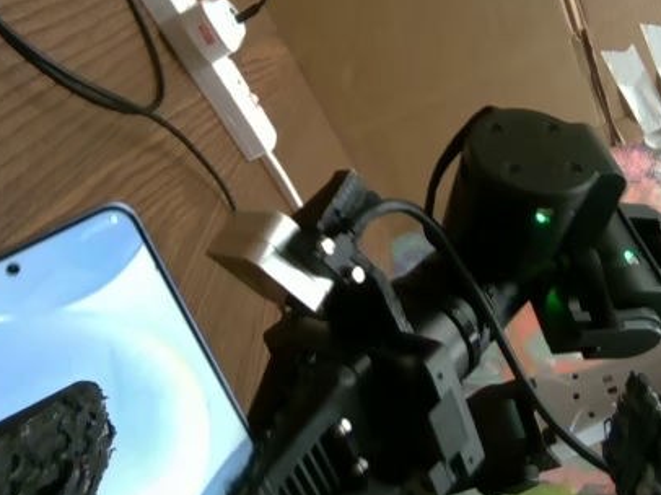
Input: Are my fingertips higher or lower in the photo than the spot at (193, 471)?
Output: Higher.
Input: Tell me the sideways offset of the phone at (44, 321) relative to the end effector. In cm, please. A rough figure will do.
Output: Left: 9 centimetres.
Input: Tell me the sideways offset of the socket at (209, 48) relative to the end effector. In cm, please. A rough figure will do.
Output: Left: 14 centimetres.
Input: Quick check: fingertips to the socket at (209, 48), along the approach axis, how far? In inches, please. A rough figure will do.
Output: ~16 inches.
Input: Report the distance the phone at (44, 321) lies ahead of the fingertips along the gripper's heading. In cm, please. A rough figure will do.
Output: ~5 centimetres.
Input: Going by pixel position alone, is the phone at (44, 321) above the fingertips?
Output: Yes.
